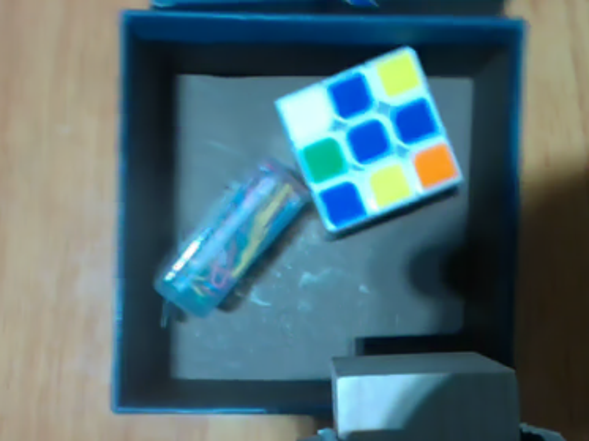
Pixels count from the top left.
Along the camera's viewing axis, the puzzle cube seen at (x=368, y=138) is 27.1 cm out.
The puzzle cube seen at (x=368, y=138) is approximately 5.6 cm in width.
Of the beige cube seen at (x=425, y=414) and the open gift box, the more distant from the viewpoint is the open gift box.
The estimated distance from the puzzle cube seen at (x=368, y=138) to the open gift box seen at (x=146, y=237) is 9.8 cm.
